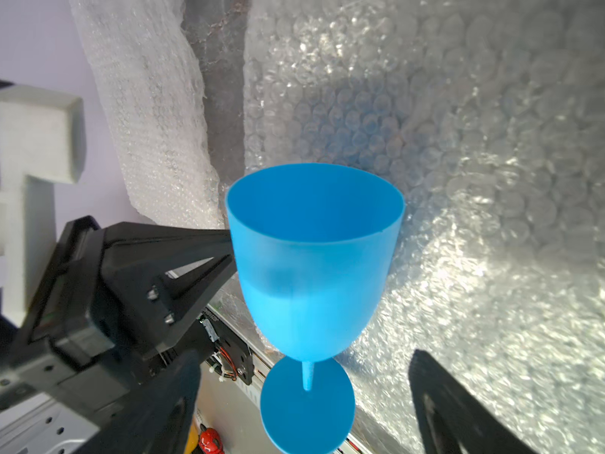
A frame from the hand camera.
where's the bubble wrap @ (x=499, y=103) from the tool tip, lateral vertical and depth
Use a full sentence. The end effector reaches the bubble wrap @ (x=499, y=103) with its fingertips after moving 0.080 meters to the right, 0.082 meters up and 0.052 meters forward.
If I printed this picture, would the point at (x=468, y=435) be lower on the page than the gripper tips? Yes.
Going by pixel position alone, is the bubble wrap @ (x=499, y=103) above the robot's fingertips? Yes.
